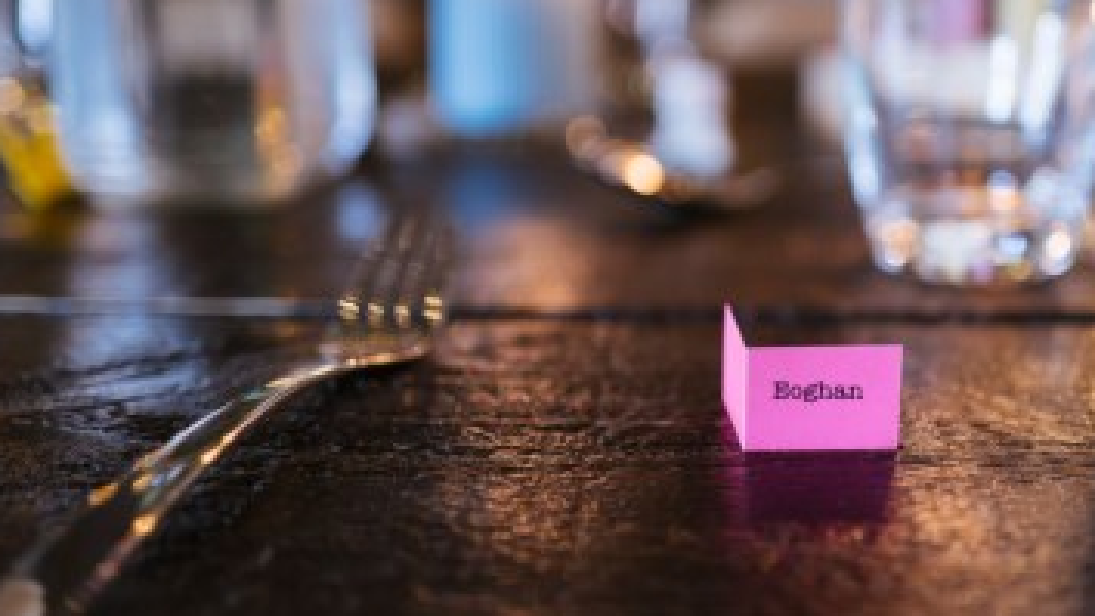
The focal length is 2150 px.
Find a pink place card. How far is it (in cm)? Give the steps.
Position in the image: (811, 394)
Opposite edges: (725, 385), (898, 403)
Size in pixels = sqrt((898 - 725)**2 + (403 - 385)**2) = 174 px
Physical size ~ 3.0 cm
Distance = focal length * physical size / size in pixels = 2150 * 3.0 / 174 = 37.1 cm
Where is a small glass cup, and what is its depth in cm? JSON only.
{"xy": [979, 47], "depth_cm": 51.6}
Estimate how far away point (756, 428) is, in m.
0.37
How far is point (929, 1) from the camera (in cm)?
50.0
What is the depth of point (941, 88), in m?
0.52
